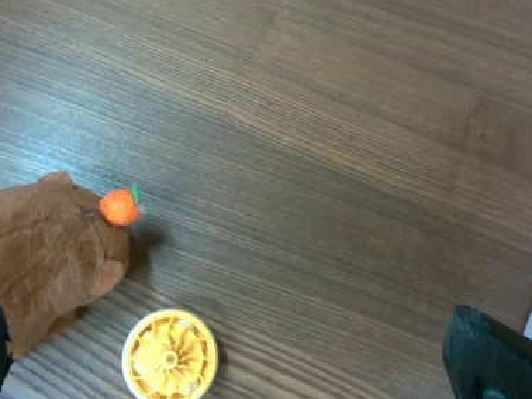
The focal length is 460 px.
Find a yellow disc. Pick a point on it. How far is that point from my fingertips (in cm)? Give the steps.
Where the fingertips would meet: at (224, 328), depth: about 9.5 cm
Yellow disc: at (169, 355), depth: about 24.3 cm
Ahead = object depth - fingertip depth = 24.3 - 9.5 = 14.8 cm
Right of the fingertips: about -3.1 cm
Down from the fingertips: about 6.7 cm
Total distance = sqrt(ahead^2 + right^2 + down^2) = sqrt(14.8^2 + (-3.1)^2 + 6.7^2) = 16.5 cm
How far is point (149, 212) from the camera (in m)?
0.293
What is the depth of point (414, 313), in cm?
28.4
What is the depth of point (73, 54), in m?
0.327
